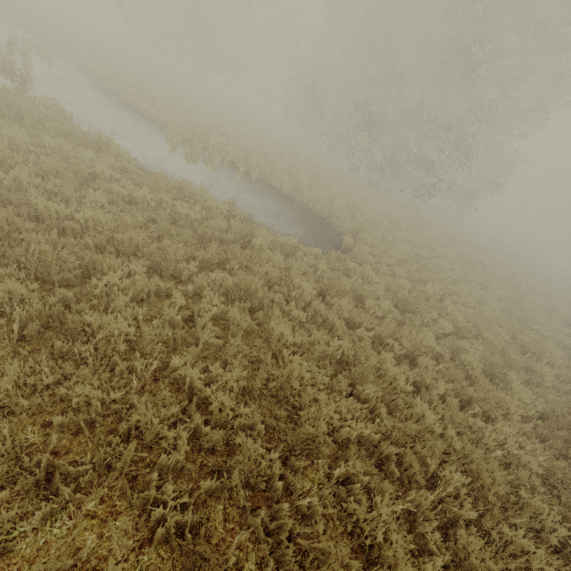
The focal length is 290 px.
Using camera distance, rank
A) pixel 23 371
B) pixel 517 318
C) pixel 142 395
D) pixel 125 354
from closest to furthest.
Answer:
pixel 23 371 < pixel 142 395 < pixel 125 354 < pixel 517 318

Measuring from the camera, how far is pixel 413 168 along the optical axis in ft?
67.4

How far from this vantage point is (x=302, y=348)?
5.64 m

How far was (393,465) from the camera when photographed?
413 centimetres

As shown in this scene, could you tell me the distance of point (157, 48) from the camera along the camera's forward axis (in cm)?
2880

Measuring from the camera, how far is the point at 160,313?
4.67 m

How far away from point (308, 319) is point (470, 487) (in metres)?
3.78

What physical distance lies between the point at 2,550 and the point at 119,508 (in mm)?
813

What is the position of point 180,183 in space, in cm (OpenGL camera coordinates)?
(-298, 290, -811)

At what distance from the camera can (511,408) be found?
6062 mm

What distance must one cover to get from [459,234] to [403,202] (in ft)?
17.5

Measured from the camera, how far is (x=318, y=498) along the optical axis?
3.60m

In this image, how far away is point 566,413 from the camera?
646 cm

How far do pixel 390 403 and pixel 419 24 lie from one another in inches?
987

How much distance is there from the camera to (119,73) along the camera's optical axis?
54.0 ft

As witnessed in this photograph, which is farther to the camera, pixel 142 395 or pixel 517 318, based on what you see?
pixel 517 318

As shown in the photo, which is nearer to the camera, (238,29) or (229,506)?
(229,506)

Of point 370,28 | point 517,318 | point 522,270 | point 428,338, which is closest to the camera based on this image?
point 428,338

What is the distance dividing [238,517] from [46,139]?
9.30m

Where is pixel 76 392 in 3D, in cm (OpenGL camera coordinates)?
(-225, -115, -308)

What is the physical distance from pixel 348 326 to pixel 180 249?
414cm

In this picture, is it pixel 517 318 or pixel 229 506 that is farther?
pixel 517 318

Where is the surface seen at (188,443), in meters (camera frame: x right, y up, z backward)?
(-1.18, -1.93, -3.47)
